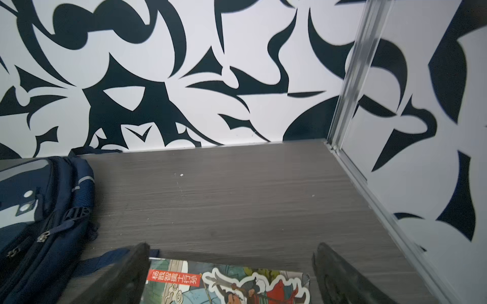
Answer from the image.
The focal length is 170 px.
Question: Is the separation between the illustrated picture book seen at column 226, row 284 and the tool tip below 70 mm? (Y/N)
Answer: N.

